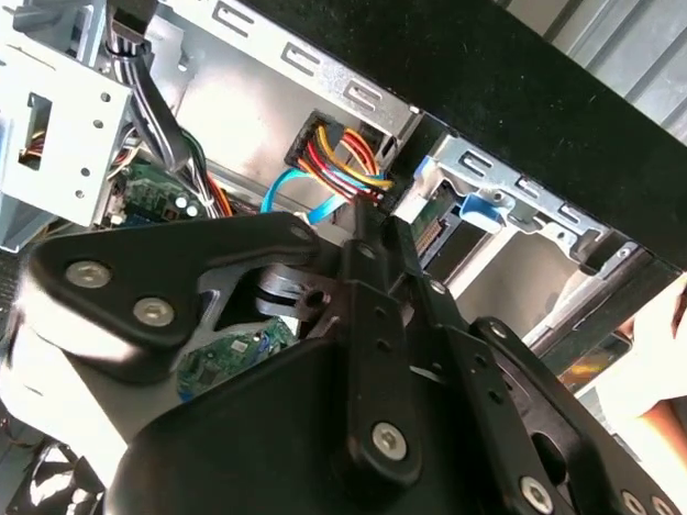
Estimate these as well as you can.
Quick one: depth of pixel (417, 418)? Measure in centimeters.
About 7.1 centimeters.
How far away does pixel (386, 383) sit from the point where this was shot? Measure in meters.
About 0.075 meters.
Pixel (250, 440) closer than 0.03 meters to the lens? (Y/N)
N.
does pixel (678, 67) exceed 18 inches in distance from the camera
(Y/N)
N.
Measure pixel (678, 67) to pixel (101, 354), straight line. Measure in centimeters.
About 38.5 centimeters.
